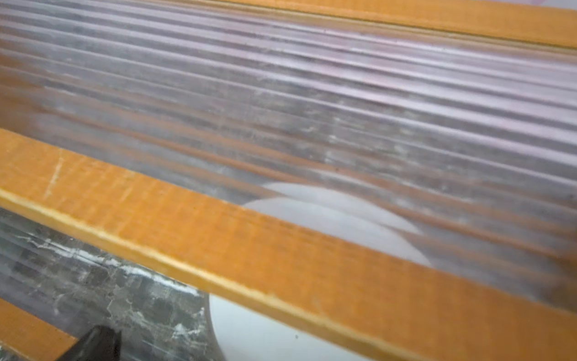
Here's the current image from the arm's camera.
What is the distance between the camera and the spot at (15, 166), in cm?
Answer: 8.5 centimeters
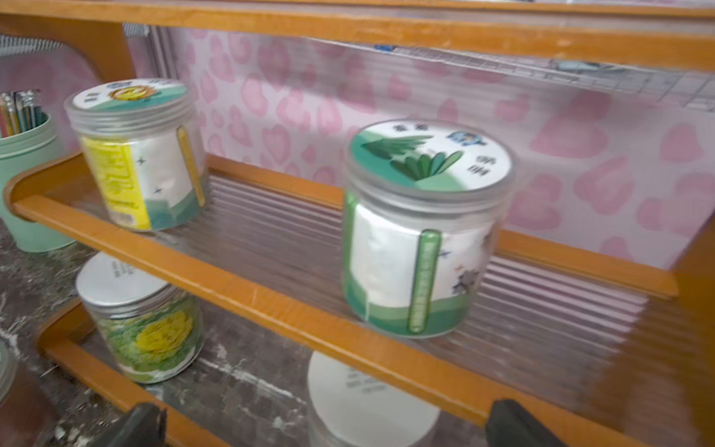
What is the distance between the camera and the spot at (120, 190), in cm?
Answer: 22.9 centimeters
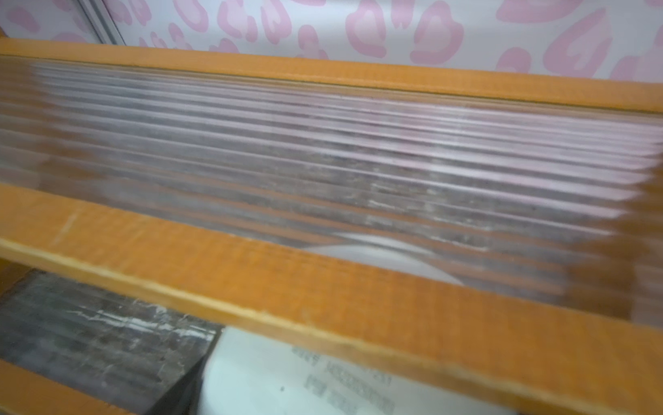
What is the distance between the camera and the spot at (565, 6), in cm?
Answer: 24.8 centimeters
